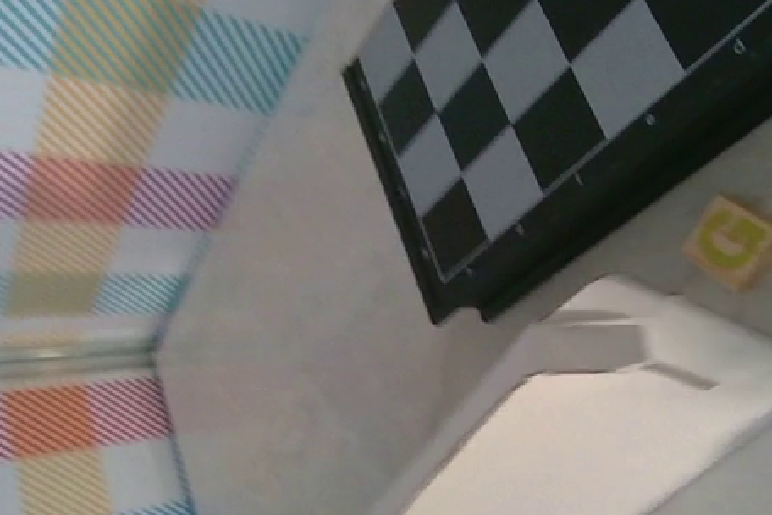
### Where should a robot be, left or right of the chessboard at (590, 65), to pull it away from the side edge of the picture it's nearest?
left

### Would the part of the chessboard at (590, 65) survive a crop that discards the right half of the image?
no

